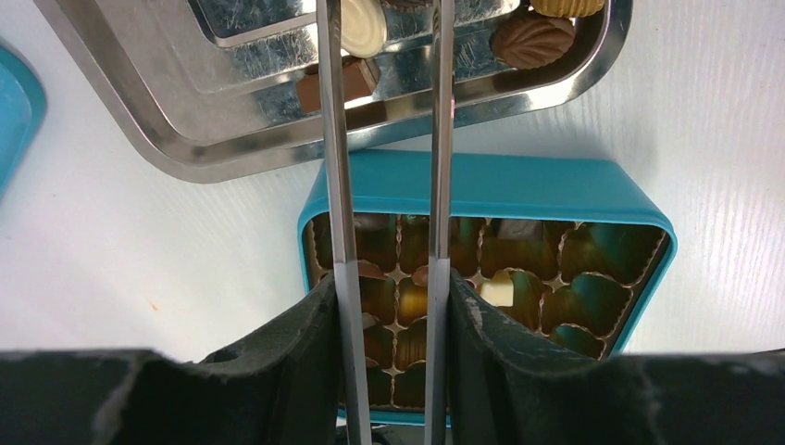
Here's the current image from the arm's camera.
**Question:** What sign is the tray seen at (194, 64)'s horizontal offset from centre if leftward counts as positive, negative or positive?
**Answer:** Positive.

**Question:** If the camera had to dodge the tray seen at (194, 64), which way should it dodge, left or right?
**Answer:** Right.

